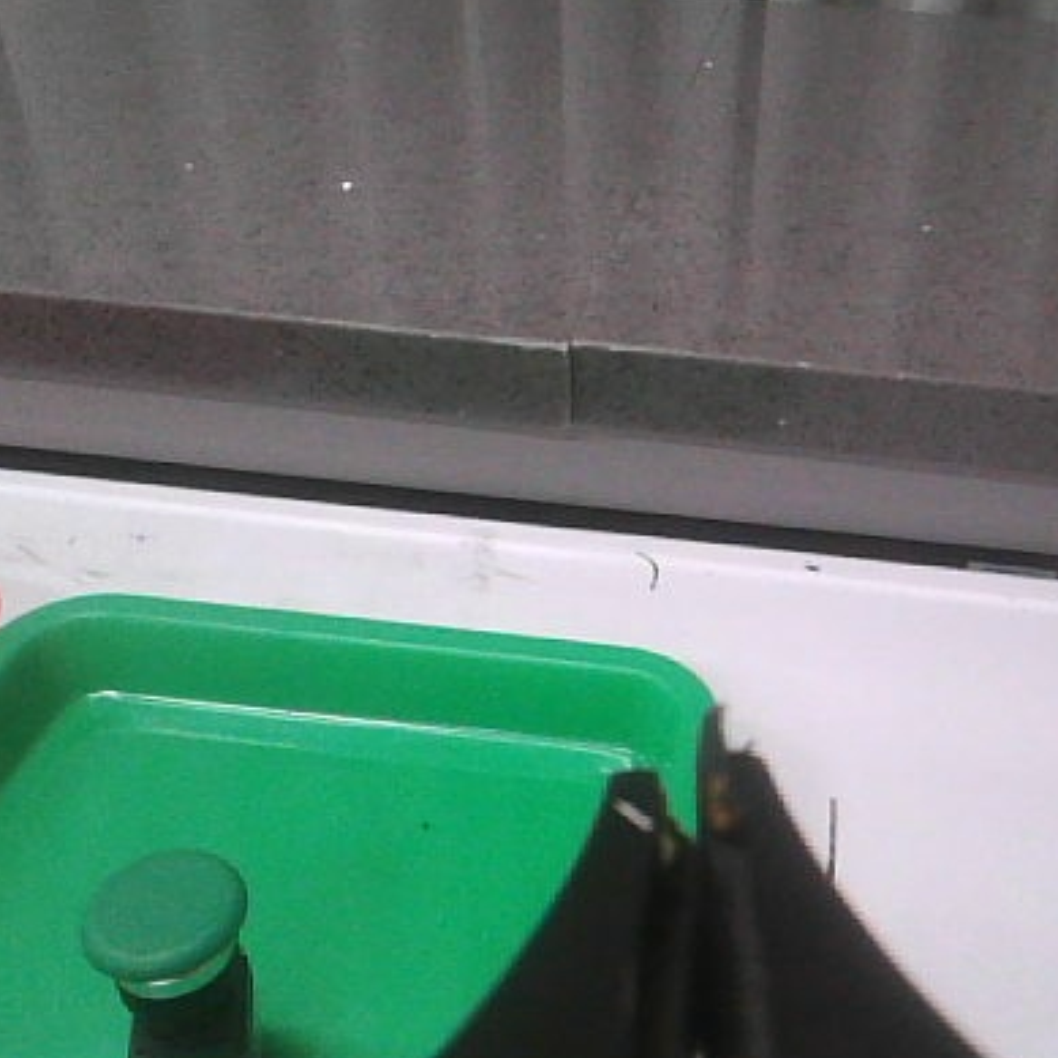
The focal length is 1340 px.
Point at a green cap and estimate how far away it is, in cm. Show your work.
Location: (164, 920)
Endpoints: (139, 994), (187, 850)
Apparent size = √((187 − 139)² + (994 − 850)²) = 152 px
Actual size ≈ 3.5 cm
Depth = focal length × actual size ÷ apparent size = 1340 × 3.5 ÷ 152 = 30.9 cm
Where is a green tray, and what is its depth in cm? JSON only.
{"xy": [398, 779], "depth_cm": 46.6}
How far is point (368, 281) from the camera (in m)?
0.59
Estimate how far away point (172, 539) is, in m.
0.58
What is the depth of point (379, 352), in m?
0.56
